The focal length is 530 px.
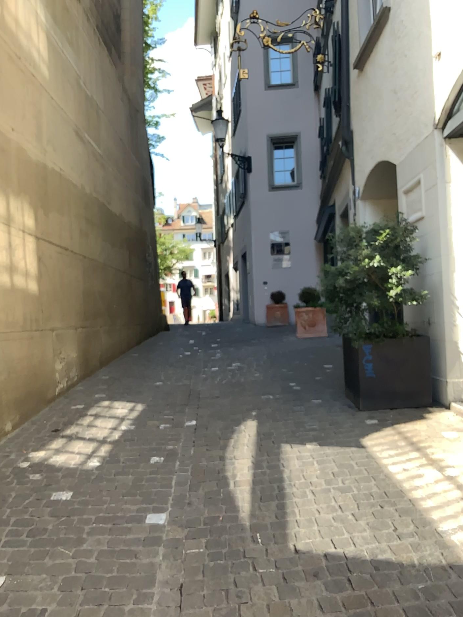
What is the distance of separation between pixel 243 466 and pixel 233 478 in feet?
0.64

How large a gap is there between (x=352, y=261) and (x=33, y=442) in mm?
2995

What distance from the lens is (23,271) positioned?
467 centimetres

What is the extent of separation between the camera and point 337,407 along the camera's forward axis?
15.0 ft

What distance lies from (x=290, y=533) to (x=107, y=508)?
104 centimetres

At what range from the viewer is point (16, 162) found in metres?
4.66

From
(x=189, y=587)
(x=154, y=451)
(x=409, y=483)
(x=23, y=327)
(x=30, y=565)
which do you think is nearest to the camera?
(x=189, y=587)

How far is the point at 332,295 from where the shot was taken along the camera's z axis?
4.82 meters

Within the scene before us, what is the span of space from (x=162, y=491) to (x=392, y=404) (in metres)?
2.25

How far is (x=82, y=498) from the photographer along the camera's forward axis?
10.0 feet

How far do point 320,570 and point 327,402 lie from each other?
8.32 feet

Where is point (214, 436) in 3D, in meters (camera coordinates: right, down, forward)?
(-0.13, 0.99, 4.08)

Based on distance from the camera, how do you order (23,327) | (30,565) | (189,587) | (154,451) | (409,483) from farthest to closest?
(23,327) → (154,451) → (409,483) → (30,565) → (189,587)

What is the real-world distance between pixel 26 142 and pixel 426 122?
3.65 m

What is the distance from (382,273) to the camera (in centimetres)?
443

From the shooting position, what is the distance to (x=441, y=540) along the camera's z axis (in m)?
2.41

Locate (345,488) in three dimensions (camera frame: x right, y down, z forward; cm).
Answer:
(64, 102, 300)

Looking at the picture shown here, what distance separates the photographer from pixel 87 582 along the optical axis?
226 cm

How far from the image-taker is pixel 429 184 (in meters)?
4.69

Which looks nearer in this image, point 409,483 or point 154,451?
point 409,483

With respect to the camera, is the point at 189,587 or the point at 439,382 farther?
the point at 439,382

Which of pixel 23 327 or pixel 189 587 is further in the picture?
pixel 23 327

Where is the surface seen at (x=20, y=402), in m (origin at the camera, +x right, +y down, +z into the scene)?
(-1.77, 0.79, 4.47)
